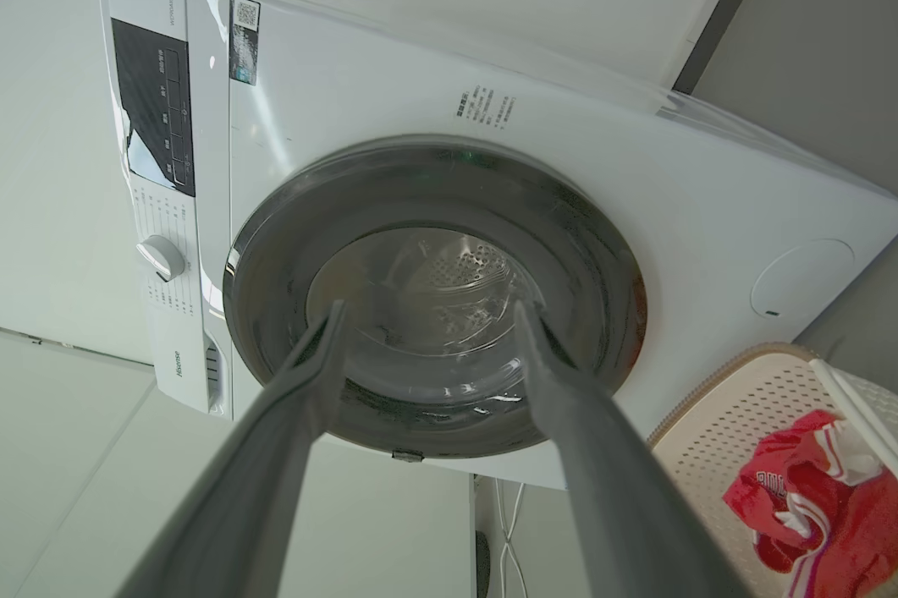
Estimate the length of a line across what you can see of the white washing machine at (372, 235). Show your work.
True size ≈ 81.5 cm
Opposite edges: (128, 182), (803, 329)
Size in the image = √((803 − 128)² + (329 − 182)²) = 691 px
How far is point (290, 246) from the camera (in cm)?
43.2
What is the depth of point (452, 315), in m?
0.584
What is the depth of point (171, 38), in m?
0.356
